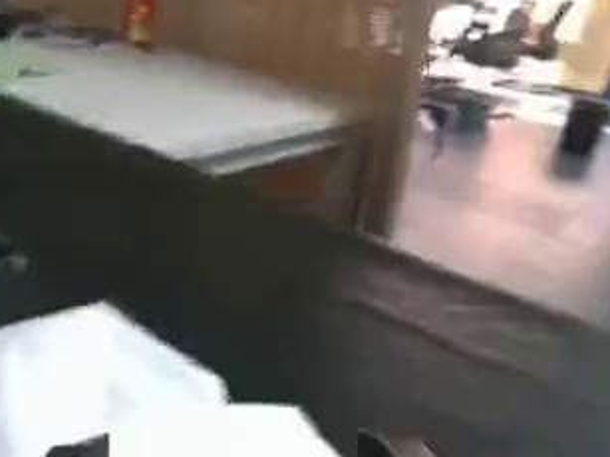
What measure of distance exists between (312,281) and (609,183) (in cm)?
439.0

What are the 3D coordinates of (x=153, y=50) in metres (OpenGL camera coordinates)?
(-0.325, 0.377, -1.386)

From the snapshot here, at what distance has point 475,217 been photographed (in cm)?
344.7

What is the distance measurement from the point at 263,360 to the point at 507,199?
3.60 metres

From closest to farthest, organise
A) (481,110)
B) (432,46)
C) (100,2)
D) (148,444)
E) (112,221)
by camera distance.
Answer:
(148,444) < (112,221) < (432,46) < (100,2) < (481,110)

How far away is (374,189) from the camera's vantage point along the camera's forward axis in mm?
1142

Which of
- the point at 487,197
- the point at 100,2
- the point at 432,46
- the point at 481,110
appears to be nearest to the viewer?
the point at 432,46

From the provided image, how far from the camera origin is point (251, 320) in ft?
1.44

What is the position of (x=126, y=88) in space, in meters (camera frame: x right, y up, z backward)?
(-0.290, 0.226, -1.038)

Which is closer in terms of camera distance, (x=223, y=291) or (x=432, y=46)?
(x=223, y=291)

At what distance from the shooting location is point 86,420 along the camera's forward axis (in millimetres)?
271

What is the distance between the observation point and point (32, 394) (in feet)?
0.91

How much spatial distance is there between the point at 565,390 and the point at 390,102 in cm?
75.7

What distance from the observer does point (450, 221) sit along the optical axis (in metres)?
3.33

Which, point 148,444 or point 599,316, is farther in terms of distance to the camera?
point 599,316

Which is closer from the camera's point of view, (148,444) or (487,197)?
(148,444)

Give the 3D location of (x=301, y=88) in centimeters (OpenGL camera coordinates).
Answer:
(-1.3, 26.4, -128.0)

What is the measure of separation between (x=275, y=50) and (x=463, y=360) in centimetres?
106.8

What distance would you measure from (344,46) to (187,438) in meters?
1.11

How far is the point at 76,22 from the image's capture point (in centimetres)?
160.7

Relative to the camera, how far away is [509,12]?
6.10 meters

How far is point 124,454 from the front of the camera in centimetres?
25.7

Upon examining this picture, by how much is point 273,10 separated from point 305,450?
124.1 centimetres
